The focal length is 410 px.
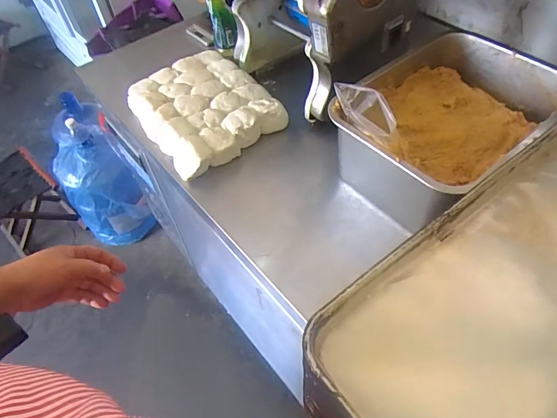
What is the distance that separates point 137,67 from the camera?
1164 millimetres

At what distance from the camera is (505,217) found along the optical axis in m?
0.447

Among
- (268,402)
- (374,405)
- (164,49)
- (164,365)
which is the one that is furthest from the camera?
(164,365)

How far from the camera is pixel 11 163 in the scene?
1.547 meters

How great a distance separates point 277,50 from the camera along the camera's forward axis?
3.099 ft

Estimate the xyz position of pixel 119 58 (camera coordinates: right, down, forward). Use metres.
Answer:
(-0.453, -0.430, 1.170)

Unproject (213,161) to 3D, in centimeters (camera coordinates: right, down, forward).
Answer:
(-11.9, -8.8, 74.9)

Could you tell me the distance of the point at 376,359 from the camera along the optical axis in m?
0.361

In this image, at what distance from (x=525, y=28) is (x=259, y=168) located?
2.350 ft

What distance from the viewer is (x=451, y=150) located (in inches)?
25.83

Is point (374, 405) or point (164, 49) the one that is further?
point (164, 49)

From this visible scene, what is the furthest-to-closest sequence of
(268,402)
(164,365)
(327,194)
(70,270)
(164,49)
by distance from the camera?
(164,365), (268,402), (164,49), (327,194), (70,270)

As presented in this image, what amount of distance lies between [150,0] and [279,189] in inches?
38.99

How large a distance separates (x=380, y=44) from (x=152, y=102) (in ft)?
1.477

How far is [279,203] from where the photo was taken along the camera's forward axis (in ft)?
2.405

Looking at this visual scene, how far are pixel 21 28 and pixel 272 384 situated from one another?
7.486 ft

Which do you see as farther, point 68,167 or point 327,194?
point 68,167

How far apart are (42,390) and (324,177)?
56.3 cm

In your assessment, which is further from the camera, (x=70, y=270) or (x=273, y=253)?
(x=273, y=253)

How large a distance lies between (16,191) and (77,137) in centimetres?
36.7

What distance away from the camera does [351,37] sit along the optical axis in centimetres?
68.3

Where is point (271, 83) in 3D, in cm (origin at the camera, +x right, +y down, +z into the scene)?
(-1.6, -29.1, 94.4)

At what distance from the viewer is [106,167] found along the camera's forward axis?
133.2 centimetres
